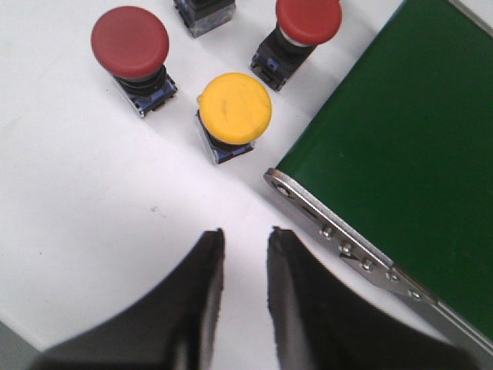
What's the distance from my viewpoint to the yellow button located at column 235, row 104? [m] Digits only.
0.196
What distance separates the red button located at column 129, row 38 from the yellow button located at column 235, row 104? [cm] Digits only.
6.2
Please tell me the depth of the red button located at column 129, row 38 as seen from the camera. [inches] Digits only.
7.5
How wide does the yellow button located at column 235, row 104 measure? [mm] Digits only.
38
